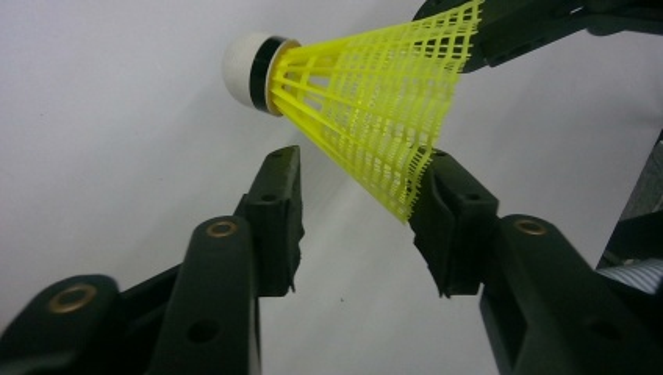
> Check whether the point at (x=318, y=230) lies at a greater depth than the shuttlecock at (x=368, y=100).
yes
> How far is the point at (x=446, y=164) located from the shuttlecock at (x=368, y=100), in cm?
about 2.8 centimetres
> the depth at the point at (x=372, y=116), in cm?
about 9.5 centimetres
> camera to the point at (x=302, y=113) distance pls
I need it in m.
about 0.105 metres
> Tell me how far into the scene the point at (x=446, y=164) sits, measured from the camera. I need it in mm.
about 91 millimetres
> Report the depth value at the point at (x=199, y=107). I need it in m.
about 0.178 metres
